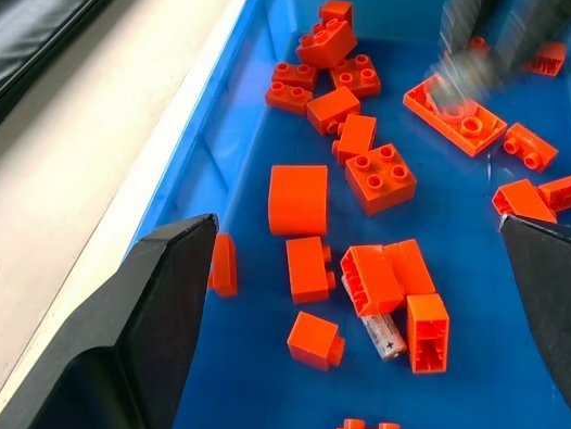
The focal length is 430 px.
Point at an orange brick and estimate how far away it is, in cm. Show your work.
Location: (379, 176)
Endpoints: (369, 151), (392, 205)
Size in the image = sqrt((392 - 369)^2 + (205 - 151)^2) = 59 px
Real size ≈ 3.2 cm
Distance = focal length * real size / size in the image = 430 * 3.2 / 59 = 23.3 cm
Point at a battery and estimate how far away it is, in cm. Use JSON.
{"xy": [381, 328], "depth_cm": 18.7}
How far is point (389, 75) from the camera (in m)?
0.288
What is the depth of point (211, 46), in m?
0.315
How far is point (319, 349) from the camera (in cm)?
16.9
